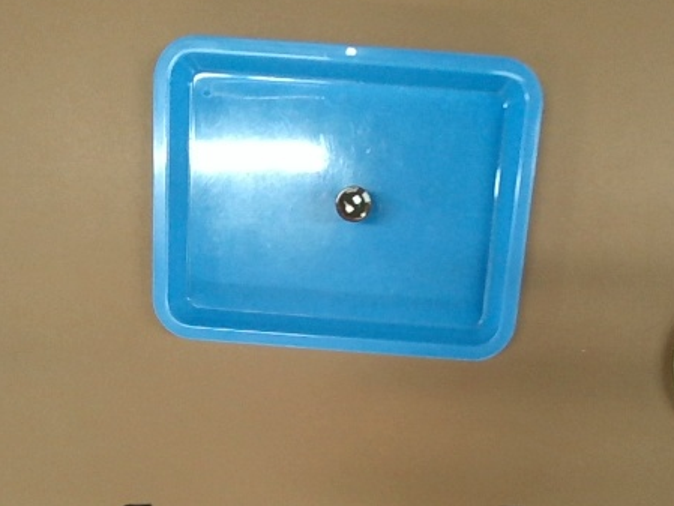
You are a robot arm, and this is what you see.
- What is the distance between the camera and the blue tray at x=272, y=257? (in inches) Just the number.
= 21.6
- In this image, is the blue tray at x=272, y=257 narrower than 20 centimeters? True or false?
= false
